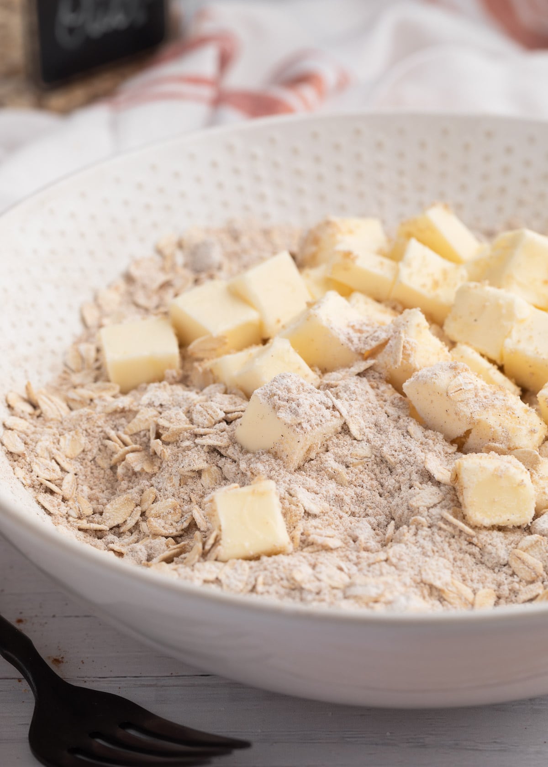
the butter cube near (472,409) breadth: 15 millimeters.
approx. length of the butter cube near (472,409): 31 millimeters.
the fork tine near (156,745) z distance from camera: 227 millimeters.
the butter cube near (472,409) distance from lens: 258 millimeters.
